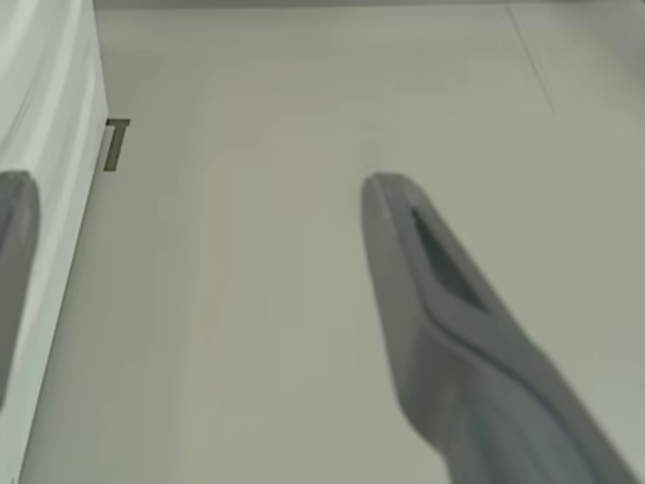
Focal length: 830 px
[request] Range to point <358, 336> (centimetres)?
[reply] about 65.4 cm
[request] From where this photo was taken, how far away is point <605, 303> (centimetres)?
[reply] about 69.6 cm
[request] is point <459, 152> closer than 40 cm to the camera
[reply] no
